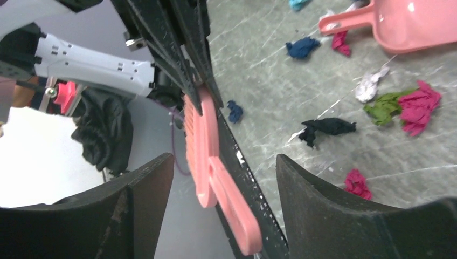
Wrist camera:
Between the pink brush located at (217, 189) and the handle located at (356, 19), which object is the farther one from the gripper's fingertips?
handle
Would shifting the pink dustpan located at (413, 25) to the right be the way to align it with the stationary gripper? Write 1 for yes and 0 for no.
0
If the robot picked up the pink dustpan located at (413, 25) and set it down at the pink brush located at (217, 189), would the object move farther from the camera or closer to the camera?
closer
